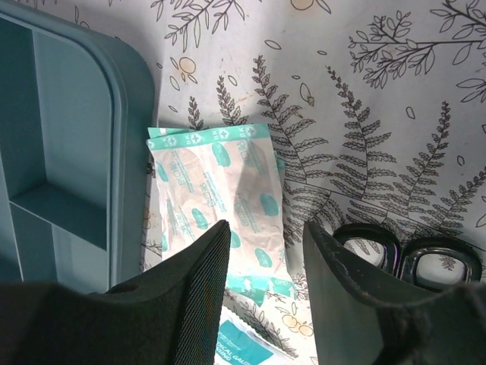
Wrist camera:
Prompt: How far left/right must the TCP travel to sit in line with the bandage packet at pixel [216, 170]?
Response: Left: 0.9 in.

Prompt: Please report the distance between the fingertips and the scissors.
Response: About 2.4 in.

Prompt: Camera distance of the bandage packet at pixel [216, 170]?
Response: About 6.0 in.

